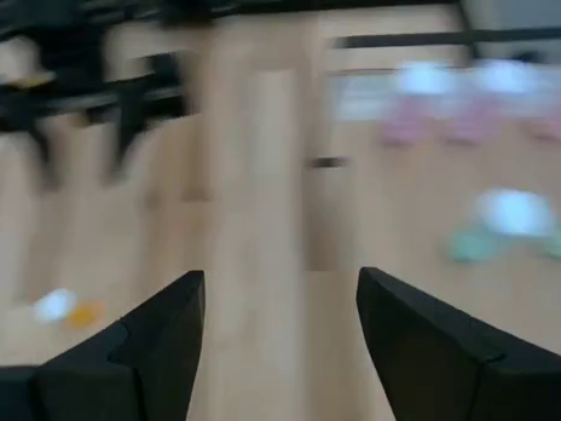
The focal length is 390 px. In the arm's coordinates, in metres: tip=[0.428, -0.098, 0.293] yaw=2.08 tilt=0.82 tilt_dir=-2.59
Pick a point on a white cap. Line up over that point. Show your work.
White cap: pixel (513, 211)
Going straight down, the gripper lands at: (271, 377)
Offset right in the picture: about 0.126 m
Offset up in the picture: about 0.065 m
Picture right, in the arm's axes = (cos(yaw), sin(yaw)) = (cos(2.08), sin(2.08)) = (-0.487, 0.873)
Picture up, in the arm's axes = (-sin(yaw), cos(yaw)) = (-0.873, -0.487)
Move = offset right * picture right + offset up * picture up = 0.126 * (-0.487, 0.873) + 0.065 * (-0.873, -0.487) = (-0.118, 0.078) m
New position = tip + move = (0.428, -0.098) + (-0.118, 0.078) = (0.310, -0.020) m
Distance to move = sqrt((-0.118)^2 + 0.078^2) = 0.141 m
Lined up to begin with (within 0.02 m)? 0.141 >= 0.02, so no
